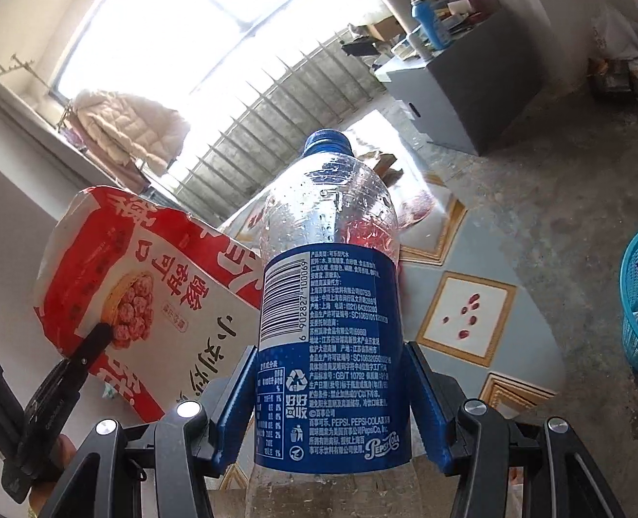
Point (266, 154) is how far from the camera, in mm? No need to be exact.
approx. 2559 millimeters

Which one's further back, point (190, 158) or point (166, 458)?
point (190, 158)

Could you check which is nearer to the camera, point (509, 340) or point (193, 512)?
point (193, 512)

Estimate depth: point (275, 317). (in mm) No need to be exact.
approx. 104 millimeters

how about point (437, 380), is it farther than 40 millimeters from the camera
yes

